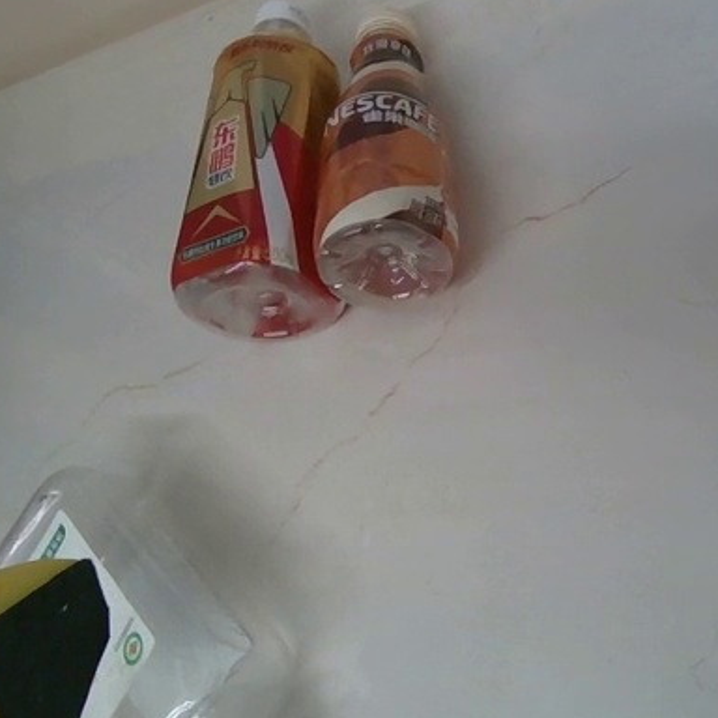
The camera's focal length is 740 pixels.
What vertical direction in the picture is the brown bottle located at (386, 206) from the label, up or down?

up

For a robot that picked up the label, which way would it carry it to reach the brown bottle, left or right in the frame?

right

